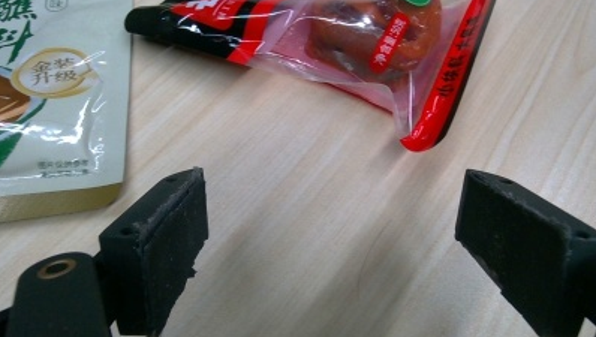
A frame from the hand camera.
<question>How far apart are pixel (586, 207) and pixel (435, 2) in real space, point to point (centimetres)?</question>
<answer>10.6 cm.</answer>
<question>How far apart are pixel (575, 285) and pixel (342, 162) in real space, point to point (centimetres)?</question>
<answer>8.5 cm.</answer>
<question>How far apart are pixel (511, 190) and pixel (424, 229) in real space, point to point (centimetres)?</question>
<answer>5.1 cm.</answer>
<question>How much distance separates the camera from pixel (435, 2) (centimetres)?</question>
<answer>14.1 cm.</answer>
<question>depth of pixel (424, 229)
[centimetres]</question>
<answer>12.5 cm.</answer>
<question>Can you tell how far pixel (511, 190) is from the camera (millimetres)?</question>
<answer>77 mm.</answer>
